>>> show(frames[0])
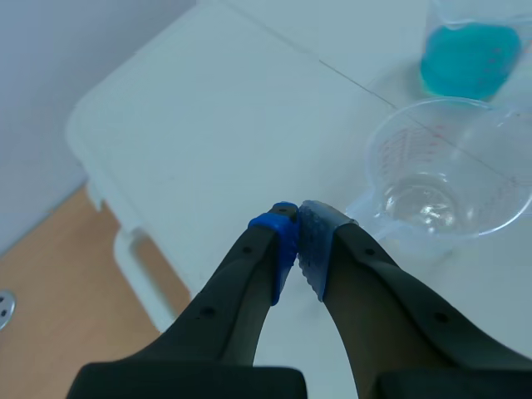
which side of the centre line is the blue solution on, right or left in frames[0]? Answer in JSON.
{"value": "right"}
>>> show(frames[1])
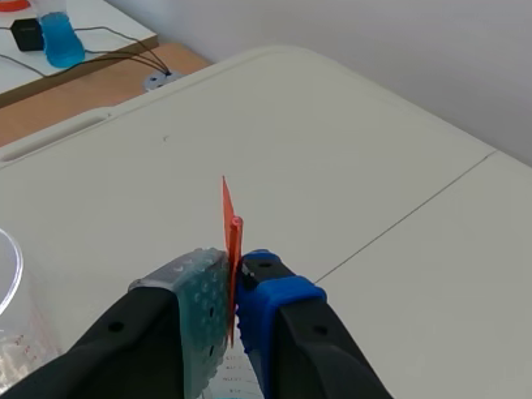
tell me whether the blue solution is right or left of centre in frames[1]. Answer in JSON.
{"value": "left"}
